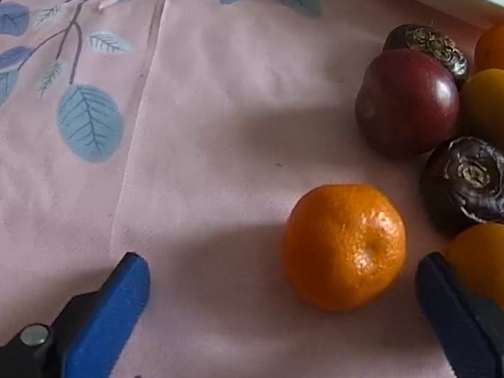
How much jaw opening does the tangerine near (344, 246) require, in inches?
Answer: Approx. 1.4 inches.
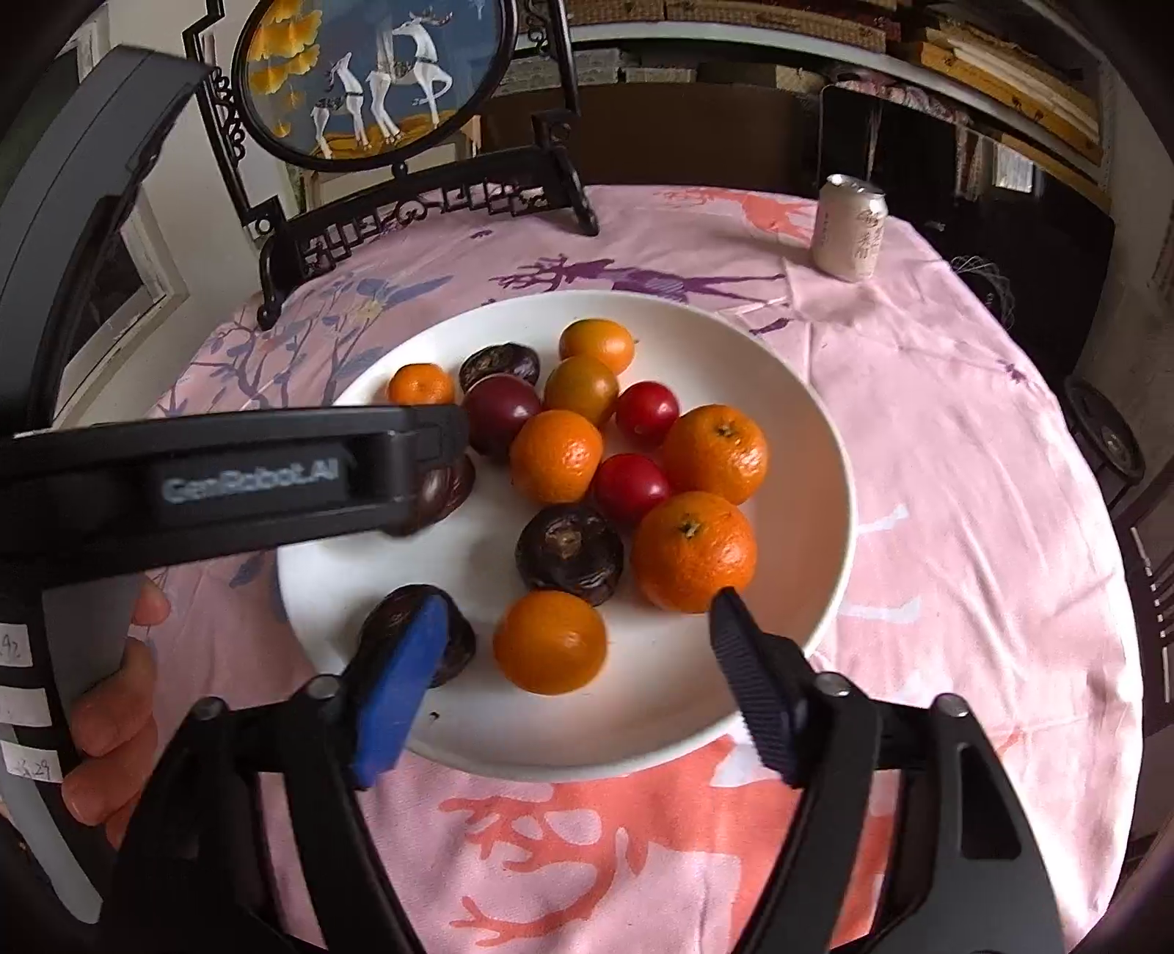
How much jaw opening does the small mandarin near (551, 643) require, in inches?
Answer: Approx. 1.5 inches.
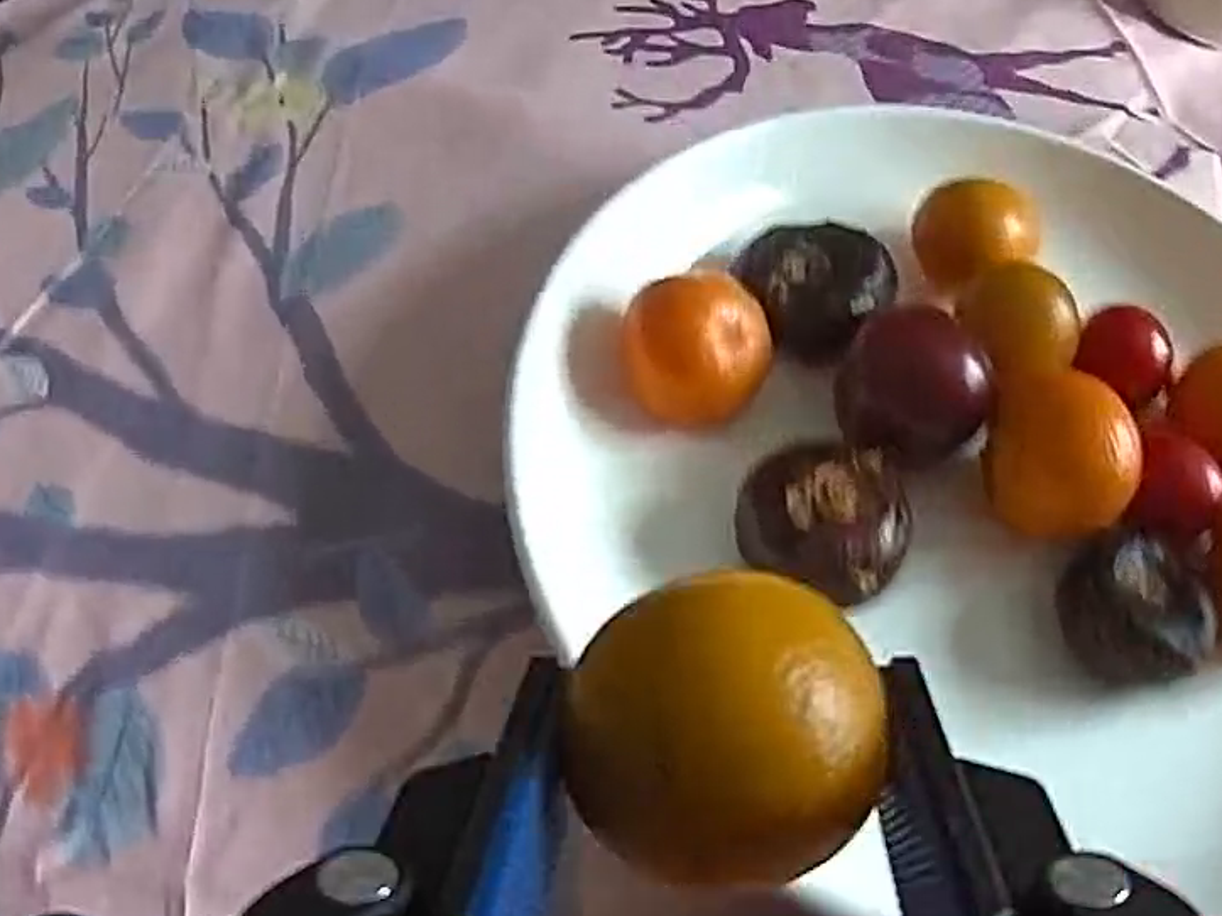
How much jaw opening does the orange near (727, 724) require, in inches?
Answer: Approx. 1.3 inches.
